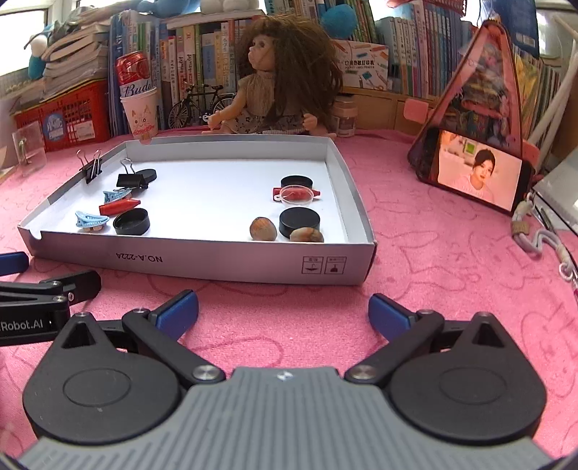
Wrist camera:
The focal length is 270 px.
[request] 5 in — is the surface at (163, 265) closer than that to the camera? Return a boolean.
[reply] false
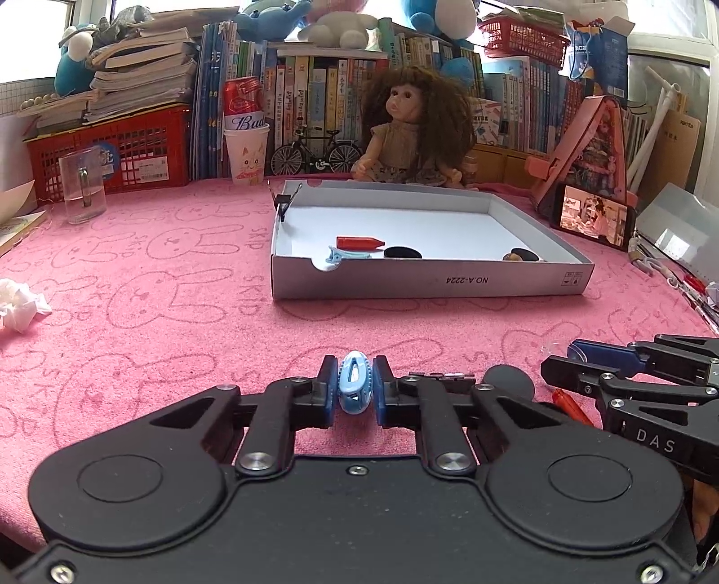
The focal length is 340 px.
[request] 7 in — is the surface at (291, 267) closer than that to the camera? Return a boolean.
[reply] false
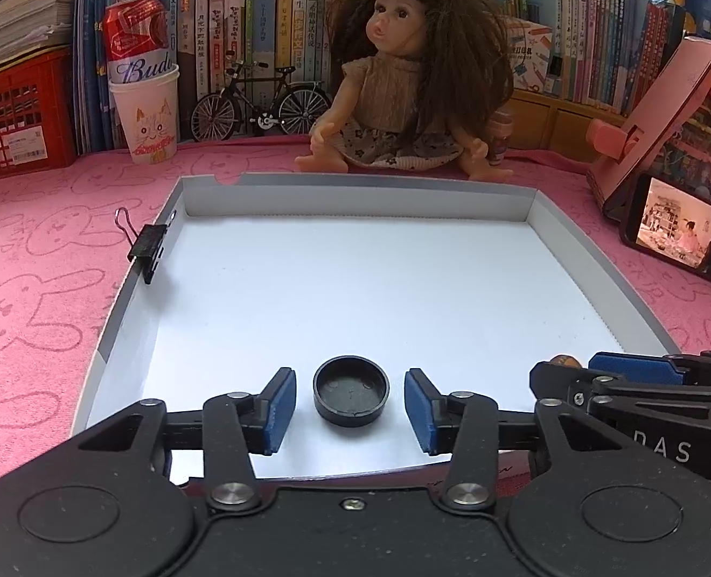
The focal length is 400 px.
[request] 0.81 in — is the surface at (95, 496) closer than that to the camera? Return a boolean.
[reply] false
